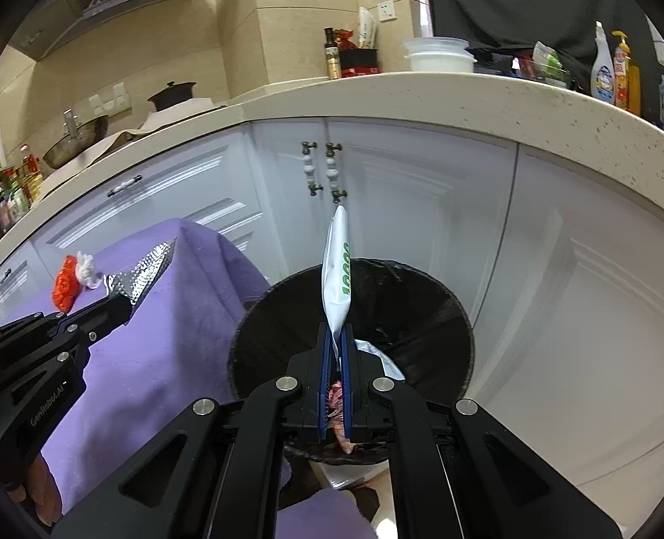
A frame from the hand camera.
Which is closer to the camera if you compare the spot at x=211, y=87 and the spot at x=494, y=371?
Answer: spot at x=494, y=371
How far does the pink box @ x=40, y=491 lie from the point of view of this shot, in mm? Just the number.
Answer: not visible
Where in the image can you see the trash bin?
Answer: x=448, y=308
